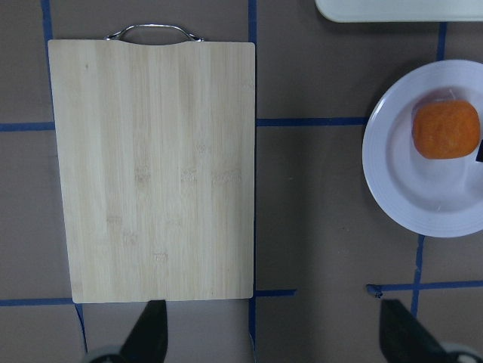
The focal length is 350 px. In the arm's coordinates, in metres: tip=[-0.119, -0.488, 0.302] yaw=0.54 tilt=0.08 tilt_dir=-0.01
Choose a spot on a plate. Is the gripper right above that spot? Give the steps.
Plate: at (433, 197)
Going straight down, the gripper lands at: (238, 191)
Gap right in the image: about 0.266 m
Gap up in the image: about -0.015 m
Image right, in the arm's axes = (cos(yaw), sin(yaw)) = (cos(0.54), sin(0.54)) = (0.858, 0.514)
Image up, in the arm's axes = (-sin(yaw), cos(yaw)) = (-0.514, 0.858)
Move = gap right * image right + gap up * image up = 0.266 * (0.858, 0.514) + (-0.015) * (-0.514, 0.858) = (0.236, 0.124) m
Goal = tip + move = (-0.119, -0.488) + (0.236, 0.124) = (0.117, -0.364) m
Length of the move = sqrt(0.236^2 + 0.124^2) = 0.267 m
Lined up (within 0.02 m)? 0.267 >= 0.02, so no
